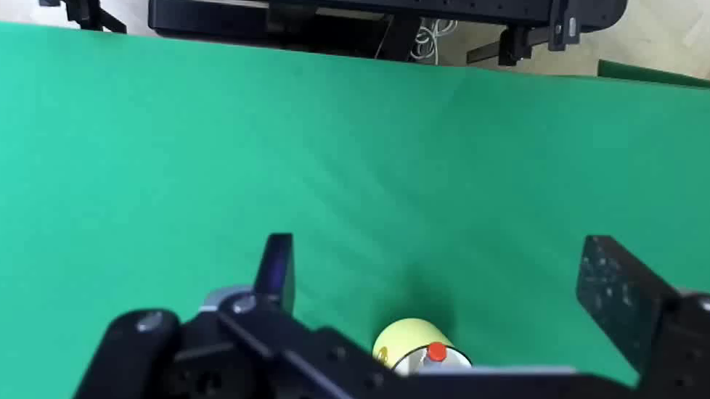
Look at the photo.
**What's the as-the-crow-flies distance from the surface at (709, 180) to the surface at (18, 398)?**
~0.799 meters

**How far from the camera would you say the surface at (18, 398) is?**
Somewhere near 0.536 meters.

**What is the Euclidean distance between the surface at (354, 215) and the surface at (105, 380)?**
They're about 0.477 meters apart.

**depth of the surface at (105, 380)**
The camera is 0.091 meters from the surface at (105, 380).

**How far does the camera sit from the surface at (354, 215)?**
0.566 meters from the camera.

**What is the distance between the camera and the surface at (604, 39)?**
Maybe 1.438 meters.

